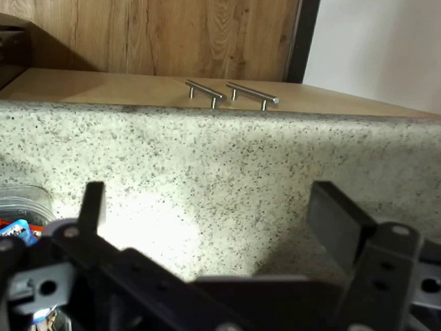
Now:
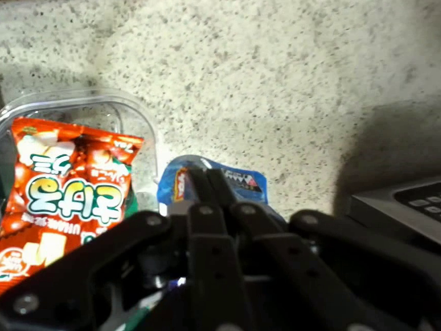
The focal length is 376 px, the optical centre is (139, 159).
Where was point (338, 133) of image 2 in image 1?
[254, 242]
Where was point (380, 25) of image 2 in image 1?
[300, 163]
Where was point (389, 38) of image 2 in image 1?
[307, 175]
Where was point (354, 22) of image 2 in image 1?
[277, 158]
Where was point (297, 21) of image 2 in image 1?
[227, 151]
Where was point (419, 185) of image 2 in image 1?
hidden
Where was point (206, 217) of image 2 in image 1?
on the gripper
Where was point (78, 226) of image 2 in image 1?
hidden
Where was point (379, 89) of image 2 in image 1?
[294, 213]
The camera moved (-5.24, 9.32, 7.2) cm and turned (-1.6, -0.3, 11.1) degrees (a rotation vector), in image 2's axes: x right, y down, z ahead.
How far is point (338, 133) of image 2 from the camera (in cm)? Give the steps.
In image 1: (254, 242)
Lens distortion: small
Corrected for the turn = (254, 242) rotated by (1.6, 0.3, -11.1) degrees = (268, 208)
Parallax in y = 208 - 133 = 75 px
Pixels from centre = 208 - 159 = 49 px
Depth = (focal length * move down - pixels from centre * move ahead) / parallax = (376 * 9.32 - 49 * 7.2) / 75 = (3504.32 - 352.8) / 75 = 3151.52 / 75 = 42.0 cm
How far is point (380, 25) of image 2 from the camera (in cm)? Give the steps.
In image 1: (300, 163)
Lens distortion: small
Corrected for the turn = (300, 163) rotated by (1.6, 0.3, -11.1) degrees = (299, 121)
Parallax in y = 121 - 25 = 96 px
Pixels from centre = 121 - 159 = -38 px
Depth = (focal length * move down - pixels from centre * move ahead) / parallax = (376 * 9.32 - (-38) * 7.2) / 96 = (3504.32 - (-273.6)) / 96 = 3777.92 / 96 = 39.4 cm
